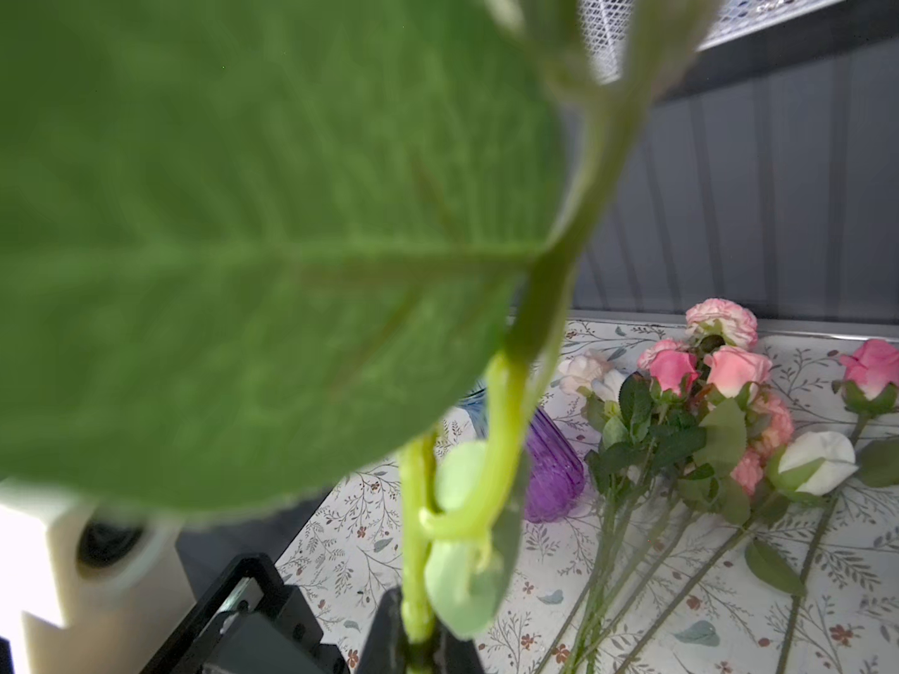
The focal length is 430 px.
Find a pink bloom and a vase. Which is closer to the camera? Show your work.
Pink bloom: at (880, 365), depth ~ 39.5 cm
Vase: at (555, 483), depth ~ 46.9 cm
Compare the depths: 39.5 < 46.9
Closer to the camera: pink bloom
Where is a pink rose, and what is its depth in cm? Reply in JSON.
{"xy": [715, 318], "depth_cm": 49.9}
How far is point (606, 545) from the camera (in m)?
0.458
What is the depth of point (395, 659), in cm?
7.1
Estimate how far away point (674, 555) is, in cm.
42.0
